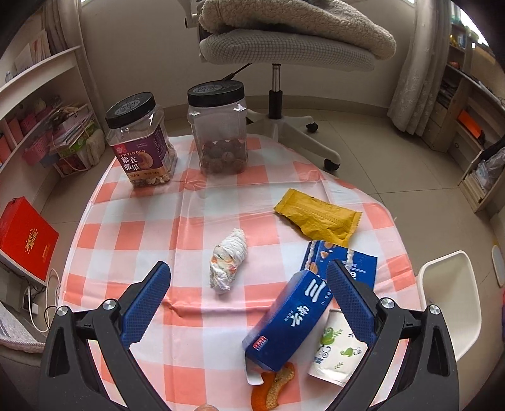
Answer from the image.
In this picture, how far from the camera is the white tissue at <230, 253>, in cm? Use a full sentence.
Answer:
The range from the camera to the white tissue at <230, 253> is 24 cm.
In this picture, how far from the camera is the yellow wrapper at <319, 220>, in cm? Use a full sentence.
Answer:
The range from the camera to the yellow wrapper at <319, 220> is 27 cm.
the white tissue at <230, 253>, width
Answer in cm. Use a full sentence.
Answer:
The real-world width of the white tissue at <230, 253> is close to 4 cm.
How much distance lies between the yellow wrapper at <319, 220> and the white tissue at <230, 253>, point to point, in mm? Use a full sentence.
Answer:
Going straight from the yellow wrapper at <319, 220> to the white tissue at <230, 253> covers 137 mm.
